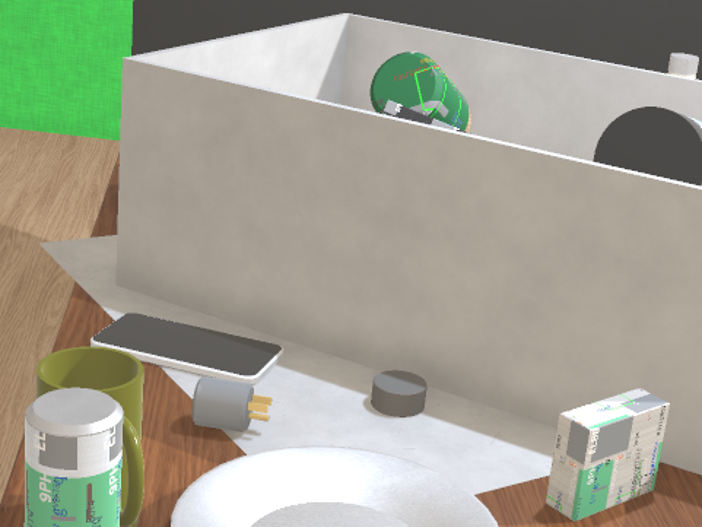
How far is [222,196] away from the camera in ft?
3.773

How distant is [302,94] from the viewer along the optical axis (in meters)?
1.440

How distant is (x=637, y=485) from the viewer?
3.100 ft

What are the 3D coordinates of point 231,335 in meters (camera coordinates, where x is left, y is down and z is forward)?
(0.105, 0.062, 1.137)

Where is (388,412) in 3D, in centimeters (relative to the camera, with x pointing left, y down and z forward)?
(-3.0, 11.9, 103.6)

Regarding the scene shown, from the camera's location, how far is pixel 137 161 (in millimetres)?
1188

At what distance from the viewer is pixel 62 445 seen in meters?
0.702

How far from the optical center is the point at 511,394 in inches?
41.55

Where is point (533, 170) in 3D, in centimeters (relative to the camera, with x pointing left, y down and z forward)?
(-14.0, -7.2, 99.3)

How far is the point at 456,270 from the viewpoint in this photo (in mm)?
1051

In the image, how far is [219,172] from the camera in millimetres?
1145

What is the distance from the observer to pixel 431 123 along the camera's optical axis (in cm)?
116.2
